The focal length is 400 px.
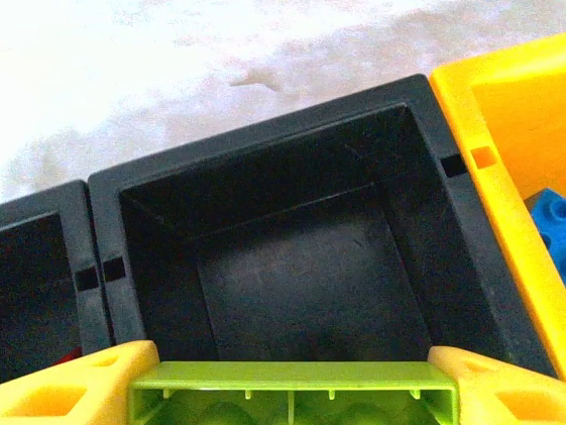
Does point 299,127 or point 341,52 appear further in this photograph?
point 341,52

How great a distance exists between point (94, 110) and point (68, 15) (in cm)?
7.1

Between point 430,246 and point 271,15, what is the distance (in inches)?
6.67

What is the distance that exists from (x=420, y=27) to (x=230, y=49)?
110 millimetres

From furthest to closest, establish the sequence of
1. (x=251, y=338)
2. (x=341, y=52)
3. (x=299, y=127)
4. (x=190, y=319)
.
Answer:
(x=341, y=52)
(x=251, y=338)
(x=190, y=319)
(x=299, y=127)

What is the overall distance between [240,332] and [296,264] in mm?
42

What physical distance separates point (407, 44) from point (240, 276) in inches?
6.26

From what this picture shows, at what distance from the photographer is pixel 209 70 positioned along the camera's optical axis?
232 millimetres

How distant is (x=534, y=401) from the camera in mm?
70

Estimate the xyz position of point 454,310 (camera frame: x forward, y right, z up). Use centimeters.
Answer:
(14.4, 6.3, -3.6)

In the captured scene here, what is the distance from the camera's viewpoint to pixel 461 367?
0.08 meters

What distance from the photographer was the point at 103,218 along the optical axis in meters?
0.13

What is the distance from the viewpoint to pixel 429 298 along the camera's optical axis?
17.0 cm

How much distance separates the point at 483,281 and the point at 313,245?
9.3 centimetres

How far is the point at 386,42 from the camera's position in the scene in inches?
8.94

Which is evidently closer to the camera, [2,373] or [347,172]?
[347,172]

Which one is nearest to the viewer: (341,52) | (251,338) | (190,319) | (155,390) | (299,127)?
(155,390)

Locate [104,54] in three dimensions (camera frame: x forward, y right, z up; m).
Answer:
(0.241, -0.107, 0.095)

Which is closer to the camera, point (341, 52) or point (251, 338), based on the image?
point (251, 338)

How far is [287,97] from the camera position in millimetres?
223

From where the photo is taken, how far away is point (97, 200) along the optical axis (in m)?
0.13

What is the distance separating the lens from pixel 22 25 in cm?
25.1

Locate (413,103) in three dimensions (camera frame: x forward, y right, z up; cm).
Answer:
(13.0, 4.3, 3.6)
